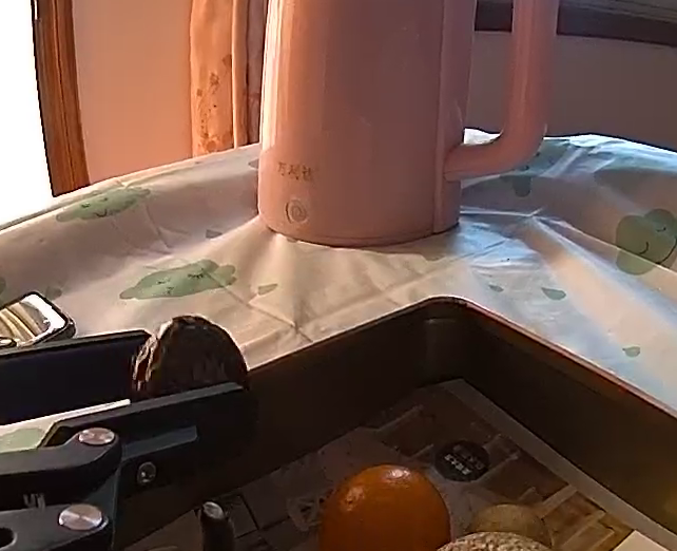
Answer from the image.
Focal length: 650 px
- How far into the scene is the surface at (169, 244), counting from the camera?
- around 42.4 centimetres
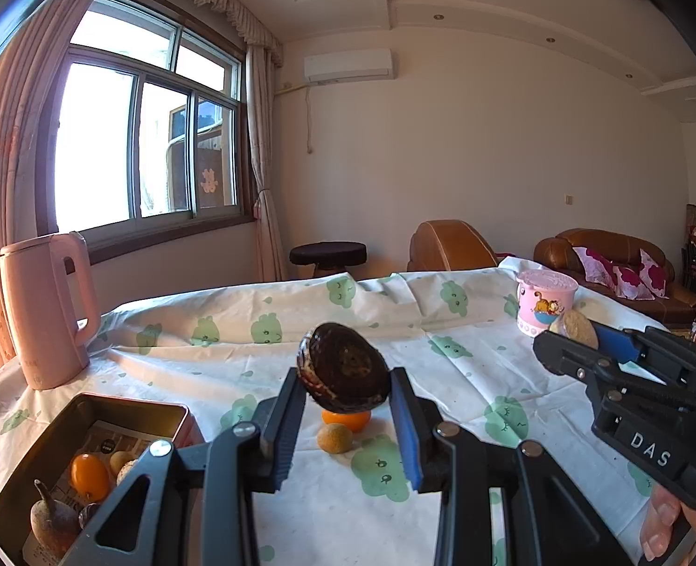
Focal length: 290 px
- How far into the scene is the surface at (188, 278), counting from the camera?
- around 152.4 centimetres
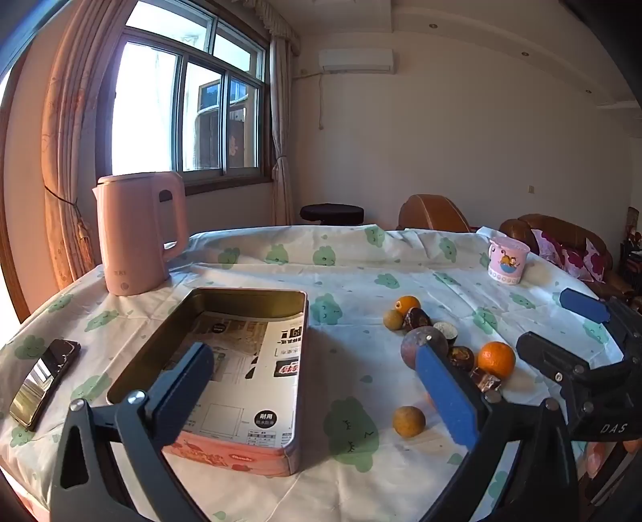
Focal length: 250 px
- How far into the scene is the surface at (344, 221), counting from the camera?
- around 213.1 centimetres
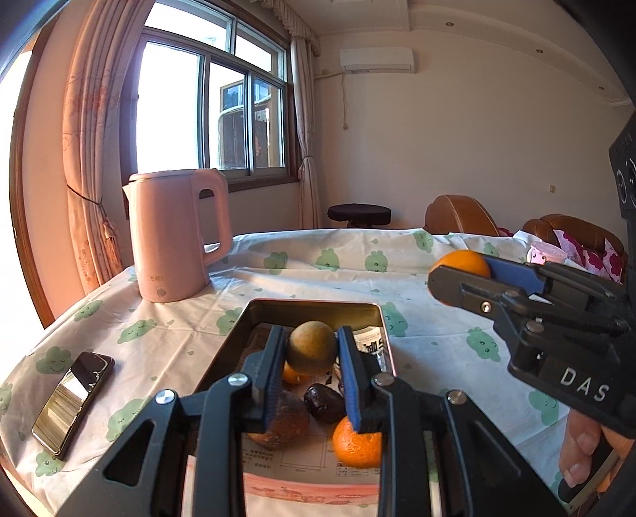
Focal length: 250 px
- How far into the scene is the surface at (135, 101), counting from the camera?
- around 68.9 centimetres
